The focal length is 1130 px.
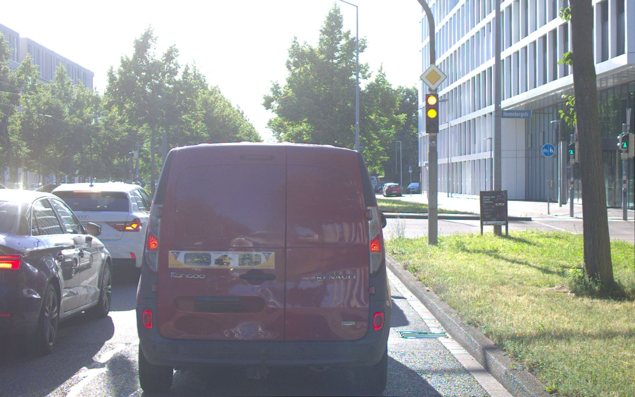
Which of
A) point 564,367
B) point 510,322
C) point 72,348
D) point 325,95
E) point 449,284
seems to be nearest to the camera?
point 564,367

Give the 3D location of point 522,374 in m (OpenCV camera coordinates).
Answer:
(1.55, 1.34, 8.51)

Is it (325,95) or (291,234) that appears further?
(325,95)

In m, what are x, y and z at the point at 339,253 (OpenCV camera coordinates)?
(0.16, 0.39, 7.51)

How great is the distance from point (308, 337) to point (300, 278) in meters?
0.39

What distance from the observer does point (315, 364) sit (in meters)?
7.43

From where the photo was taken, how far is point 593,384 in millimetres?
7810

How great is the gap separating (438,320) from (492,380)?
3725 mm

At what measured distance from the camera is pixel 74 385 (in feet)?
27.4

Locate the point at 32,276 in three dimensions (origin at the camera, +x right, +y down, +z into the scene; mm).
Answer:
(-2282, 657, 9153)

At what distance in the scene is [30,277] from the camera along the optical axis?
9152 mm

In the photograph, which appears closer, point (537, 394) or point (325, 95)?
point (537, 394)

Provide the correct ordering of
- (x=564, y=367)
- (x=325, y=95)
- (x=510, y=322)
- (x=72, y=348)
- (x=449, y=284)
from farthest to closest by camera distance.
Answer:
(x=325, y=95)
(x=449, y=284)
(x=510, y=322)
(x=72, y=348)
(x=564, y=367)

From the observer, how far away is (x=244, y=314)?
7514 millimetres

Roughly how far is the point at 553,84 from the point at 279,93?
16.5m

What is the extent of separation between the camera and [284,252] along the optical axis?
294 inches

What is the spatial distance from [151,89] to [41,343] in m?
58.9

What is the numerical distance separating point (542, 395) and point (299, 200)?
2.07 metres

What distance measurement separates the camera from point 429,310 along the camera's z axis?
44.8ft

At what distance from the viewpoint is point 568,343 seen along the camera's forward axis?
31.8 feet

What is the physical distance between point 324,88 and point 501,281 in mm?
55057

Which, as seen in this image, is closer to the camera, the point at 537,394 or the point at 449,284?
the point at 537,394

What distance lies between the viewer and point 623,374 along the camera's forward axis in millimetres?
8170
